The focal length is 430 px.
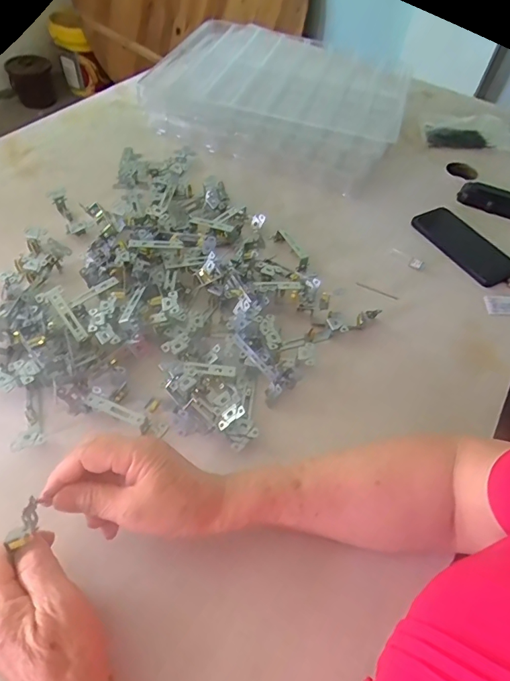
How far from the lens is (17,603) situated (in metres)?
0.289

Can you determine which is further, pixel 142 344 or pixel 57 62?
pixel 57 62

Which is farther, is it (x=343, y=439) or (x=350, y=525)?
(x=343, y=439)

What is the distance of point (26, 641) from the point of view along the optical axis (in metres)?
0.277

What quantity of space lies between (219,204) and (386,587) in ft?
1.780

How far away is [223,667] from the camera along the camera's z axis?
351 mm

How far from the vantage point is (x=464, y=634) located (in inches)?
9.21

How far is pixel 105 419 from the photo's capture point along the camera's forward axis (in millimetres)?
462

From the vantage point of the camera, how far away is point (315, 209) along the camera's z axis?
721 mm

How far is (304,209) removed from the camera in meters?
0.725

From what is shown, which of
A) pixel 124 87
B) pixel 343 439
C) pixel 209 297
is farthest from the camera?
pixel 124 87

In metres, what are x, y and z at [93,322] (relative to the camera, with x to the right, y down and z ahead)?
(-0.184, -0.020, 0.495)

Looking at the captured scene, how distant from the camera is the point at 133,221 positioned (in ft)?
2.100

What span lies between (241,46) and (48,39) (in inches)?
77.67

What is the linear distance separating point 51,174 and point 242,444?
0.580 meters

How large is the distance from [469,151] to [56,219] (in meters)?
0.827

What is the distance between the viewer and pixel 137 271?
55.0 centimetres

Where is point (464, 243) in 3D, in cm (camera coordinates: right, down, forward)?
(33.0, -15.3, 68.3)

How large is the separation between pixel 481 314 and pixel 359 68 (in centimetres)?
53.1

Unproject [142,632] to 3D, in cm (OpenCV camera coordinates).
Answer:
(-9.1, 23.6, 35.0)

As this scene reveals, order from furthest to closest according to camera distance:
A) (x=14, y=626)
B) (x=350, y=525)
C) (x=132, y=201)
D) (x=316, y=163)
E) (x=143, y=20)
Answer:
(x=143, y=20) > (x=316, y=163) > (x=132, y=201) > (x=350, y=525) > (x=14, y=626)

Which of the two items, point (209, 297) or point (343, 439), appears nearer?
point (343, 439)
